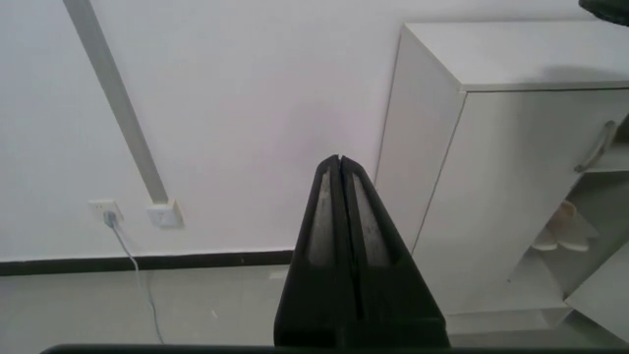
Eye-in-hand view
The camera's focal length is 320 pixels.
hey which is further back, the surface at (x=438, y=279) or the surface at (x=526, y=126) The surface at (x=438, y=279).
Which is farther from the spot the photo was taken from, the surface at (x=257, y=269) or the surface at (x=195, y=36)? The surface at (x=257, y=269).
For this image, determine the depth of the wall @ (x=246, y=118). 27.1 inches.
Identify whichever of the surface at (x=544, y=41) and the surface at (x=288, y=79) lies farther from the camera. The surface at (x=288, y=79).
